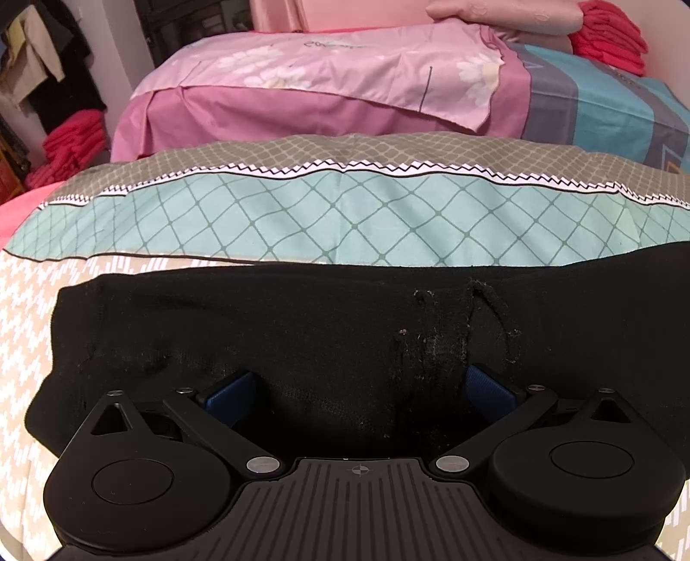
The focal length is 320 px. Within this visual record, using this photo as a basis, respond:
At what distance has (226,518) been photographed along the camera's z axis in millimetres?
43

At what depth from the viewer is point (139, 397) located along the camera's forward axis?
13.3 cm

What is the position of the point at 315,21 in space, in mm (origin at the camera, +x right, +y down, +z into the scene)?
(-166, -1073, 938)

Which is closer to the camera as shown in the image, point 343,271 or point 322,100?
point 343,271

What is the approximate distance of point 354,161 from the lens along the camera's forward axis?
242mm

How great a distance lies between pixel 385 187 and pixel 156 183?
219 mm

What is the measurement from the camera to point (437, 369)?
5.40 inches

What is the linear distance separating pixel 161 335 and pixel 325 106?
60.7 cm

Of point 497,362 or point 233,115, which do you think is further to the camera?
point 233,115

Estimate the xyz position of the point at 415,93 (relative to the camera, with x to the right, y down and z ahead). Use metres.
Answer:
(0.121, -0.408, 0.567)

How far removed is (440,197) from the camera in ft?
0.693

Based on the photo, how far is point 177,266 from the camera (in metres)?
0.202

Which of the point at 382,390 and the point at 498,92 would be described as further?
the point at 498,92

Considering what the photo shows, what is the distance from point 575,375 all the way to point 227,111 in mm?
785

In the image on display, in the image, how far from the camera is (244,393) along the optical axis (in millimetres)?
120

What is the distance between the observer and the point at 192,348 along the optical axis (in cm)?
15.8

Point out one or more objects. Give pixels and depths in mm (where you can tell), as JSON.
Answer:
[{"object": "folded pink quilt", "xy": [324, 86], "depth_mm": 578}, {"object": "patterned bedsheet", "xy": [301, 207], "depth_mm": 221}, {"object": "blue-and-grey striped blanket", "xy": [604, 108], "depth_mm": 478}, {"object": "pink pillow", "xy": [495, 13]}]

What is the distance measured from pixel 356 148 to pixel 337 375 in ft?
0.645
